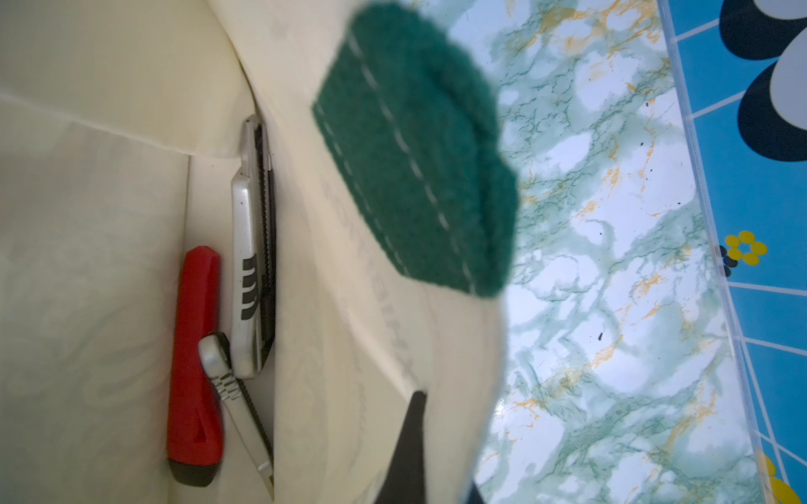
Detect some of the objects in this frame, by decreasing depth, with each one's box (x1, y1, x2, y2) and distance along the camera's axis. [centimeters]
- red utility knife: [167, 247, 224, 487]; 18.2 cm
- silver utility knife: [230, 116, 276, 379]; 17.3 cm

